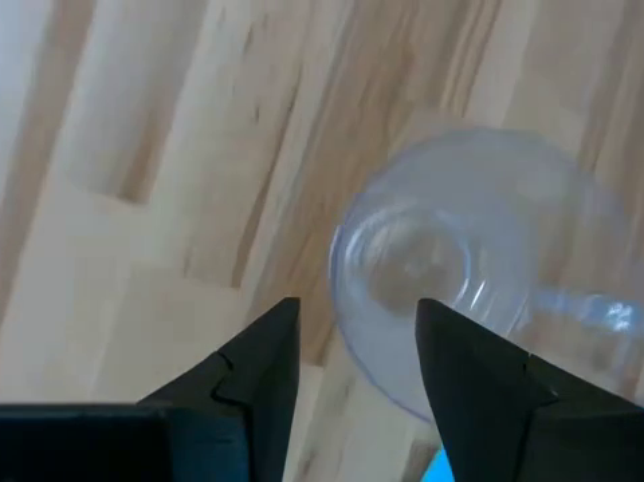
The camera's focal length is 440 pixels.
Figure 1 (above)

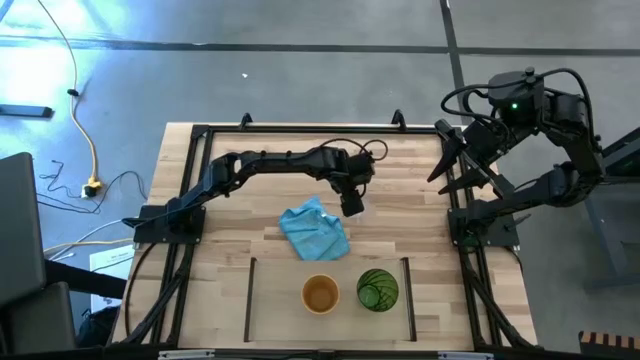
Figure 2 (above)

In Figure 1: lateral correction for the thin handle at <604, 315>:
right
